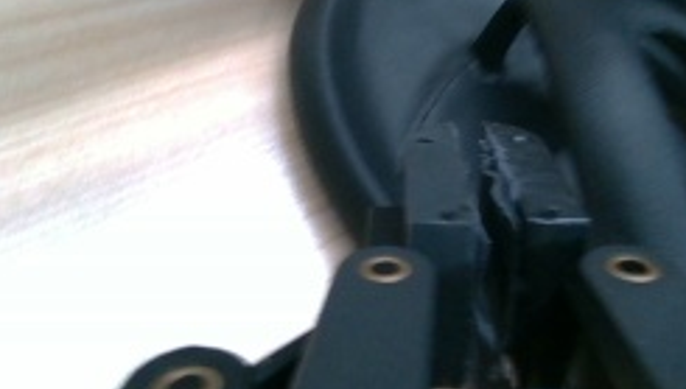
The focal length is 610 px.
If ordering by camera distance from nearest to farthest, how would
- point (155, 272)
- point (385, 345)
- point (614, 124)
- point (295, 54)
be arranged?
point (385, 345) → point (614, 124) → point (155, 272) → point (295, 54)

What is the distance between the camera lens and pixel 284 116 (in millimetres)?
186

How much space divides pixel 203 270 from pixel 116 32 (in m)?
0.076

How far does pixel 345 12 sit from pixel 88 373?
11.7 centimetres

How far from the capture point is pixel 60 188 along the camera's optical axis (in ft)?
0.536

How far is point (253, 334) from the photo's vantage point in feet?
0.524

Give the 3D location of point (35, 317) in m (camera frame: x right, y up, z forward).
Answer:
(-0.071, -0.028, 0.151)

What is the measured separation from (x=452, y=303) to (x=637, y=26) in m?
0.111

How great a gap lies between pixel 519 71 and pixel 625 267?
0.422 ft

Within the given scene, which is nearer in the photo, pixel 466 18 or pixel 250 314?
pixel 250 314

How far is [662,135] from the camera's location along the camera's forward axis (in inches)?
5.47

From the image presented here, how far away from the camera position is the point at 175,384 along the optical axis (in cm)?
6.4

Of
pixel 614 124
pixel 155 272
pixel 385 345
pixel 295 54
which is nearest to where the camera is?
pixel 385 345

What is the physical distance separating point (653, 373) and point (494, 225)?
37mm

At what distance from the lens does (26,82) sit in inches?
6.78

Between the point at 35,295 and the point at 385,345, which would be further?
the point at 35,295

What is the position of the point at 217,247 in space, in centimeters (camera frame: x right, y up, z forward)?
(-3.3, -1.4, 16.6)

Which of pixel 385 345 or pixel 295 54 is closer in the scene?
pixel 385 345

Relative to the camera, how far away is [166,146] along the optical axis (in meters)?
0.174

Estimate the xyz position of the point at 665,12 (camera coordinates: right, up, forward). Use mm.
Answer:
(89, 50, 156)

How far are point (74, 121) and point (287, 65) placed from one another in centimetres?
6.2

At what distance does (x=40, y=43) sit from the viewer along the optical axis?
177 millimetres

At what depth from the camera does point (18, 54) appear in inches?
6.88
